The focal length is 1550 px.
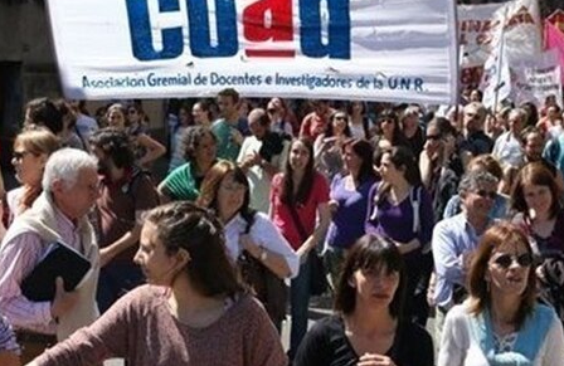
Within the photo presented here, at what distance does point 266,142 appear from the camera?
39.5 feet

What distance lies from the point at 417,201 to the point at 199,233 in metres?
5.59

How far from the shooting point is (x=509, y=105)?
21.5 meters

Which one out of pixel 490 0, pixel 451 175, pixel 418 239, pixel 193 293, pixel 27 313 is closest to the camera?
pixel 193 293

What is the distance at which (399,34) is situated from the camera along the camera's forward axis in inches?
395

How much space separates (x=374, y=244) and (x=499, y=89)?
52.3 ft

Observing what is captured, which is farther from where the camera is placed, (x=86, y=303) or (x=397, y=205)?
(x=397, y=205)

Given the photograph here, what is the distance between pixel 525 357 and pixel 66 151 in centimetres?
231

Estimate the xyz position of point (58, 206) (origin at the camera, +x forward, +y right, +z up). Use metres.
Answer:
(6.48, -0.93, -0.10)

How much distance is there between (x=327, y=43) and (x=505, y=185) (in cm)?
156

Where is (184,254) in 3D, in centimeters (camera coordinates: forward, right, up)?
(448, -28, -21)

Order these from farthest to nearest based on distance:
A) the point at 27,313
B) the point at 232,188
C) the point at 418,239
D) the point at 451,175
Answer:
the point at 451,175 > the point at 418,239 > the point at 232,188 > the point at 27,313

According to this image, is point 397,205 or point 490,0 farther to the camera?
point 490,0

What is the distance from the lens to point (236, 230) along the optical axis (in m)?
8.34

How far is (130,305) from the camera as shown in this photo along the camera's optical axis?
459 centimetres

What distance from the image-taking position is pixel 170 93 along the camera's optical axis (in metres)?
10.6

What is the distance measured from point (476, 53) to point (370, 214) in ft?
44.5

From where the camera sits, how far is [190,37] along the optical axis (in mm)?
10707

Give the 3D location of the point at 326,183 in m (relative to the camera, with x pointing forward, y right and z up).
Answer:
(10.55, 0.30, 0.00)

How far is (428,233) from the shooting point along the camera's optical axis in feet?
32.6

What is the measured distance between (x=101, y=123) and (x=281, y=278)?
327 inches

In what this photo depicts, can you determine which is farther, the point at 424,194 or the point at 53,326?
the point at 424,194

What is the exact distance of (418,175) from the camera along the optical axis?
1003 centimetres
